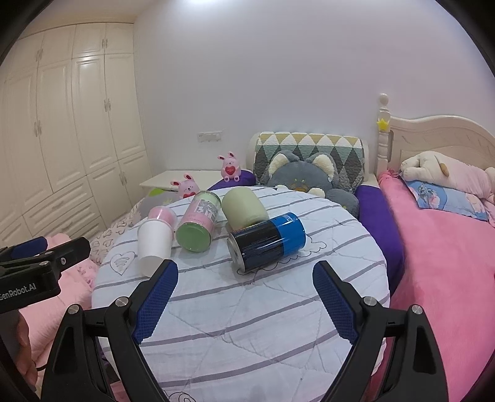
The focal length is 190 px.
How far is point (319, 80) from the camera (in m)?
0.88
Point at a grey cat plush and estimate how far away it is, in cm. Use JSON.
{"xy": [315, 175], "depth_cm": 88.5}
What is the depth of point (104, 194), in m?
1.52
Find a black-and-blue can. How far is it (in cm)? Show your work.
Position in the image: (255, 246)
Edges: (260, 222), (274, 261)
Size in pixels = √((274 - 260)² + (261 - 222)²) = 41 px
Real size ≈ 6.1 cm
Depth = focal length · real size / size in pixels = 190 · 6.1 / 41 = 28.3 cm
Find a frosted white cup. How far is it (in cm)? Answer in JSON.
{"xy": [155, 235], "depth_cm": 28.8}
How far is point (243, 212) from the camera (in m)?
0.33
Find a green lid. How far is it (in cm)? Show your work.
Position in the image: (191, 235)
Edges: (177, 229), (209, 245)
Size in pixels = √((209 - 177)² + (245 - 229)²) = 36 px
Real size ≈ 6.3 cm
Depth = focal length · real size / size in pixels = 190 · 6.3 / 36 = 33.2 cm
